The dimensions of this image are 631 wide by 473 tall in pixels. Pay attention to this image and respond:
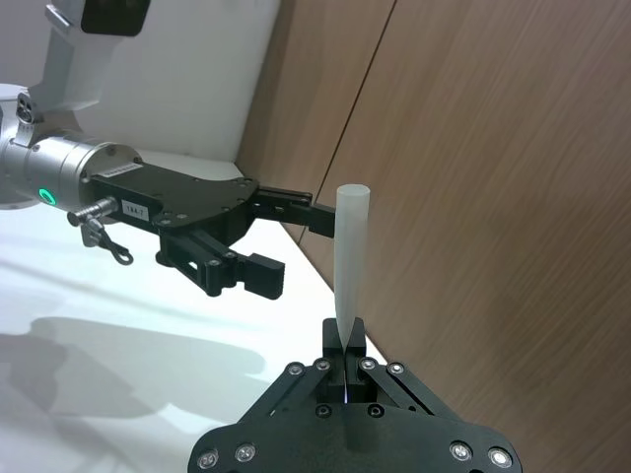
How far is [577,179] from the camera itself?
0.364m

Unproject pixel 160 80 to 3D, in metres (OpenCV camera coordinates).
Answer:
(-0.324, -0.324, 0.795)

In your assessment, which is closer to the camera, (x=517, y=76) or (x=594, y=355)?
(x=594, y=355)

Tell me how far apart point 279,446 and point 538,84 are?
0.430 m

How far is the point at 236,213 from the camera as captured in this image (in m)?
0.229

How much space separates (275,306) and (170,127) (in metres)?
0.525

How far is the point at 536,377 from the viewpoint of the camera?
39.4 cm

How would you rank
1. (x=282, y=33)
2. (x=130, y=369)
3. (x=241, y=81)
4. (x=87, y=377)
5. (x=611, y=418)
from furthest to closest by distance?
1. (x=241, y=81)
2. (x=282, y=33)
3. (x=130, y=369)
4. (x=87, y=377)
5. (x=611, y=418)

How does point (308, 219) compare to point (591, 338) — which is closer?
point (308, 219)

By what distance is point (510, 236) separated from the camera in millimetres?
417

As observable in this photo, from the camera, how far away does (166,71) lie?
791 millimetres

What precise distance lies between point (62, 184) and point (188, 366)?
0.265 metres

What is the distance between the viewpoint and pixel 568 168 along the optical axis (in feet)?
1.217

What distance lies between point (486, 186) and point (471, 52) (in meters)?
0.162

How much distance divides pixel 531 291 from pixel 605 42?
0.789 ft

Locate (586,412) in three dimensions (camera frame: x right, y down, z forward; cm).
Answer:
(25.1, 16.4, 35.8)

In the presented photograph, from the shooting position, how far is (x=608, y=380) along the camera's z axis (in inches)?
13.52

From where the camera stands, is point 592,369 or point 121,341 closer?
point 592,369

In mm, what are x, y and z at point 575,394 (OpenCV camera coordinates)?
(246, 150, 365)

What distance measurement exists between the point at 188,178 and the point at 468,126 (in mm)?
346

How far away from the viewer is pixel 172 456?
346 mm

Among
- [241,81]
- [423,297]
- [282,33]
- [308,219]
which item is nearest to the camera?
[308,219]

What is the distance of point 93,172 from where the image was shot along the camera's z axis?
242 millimetres
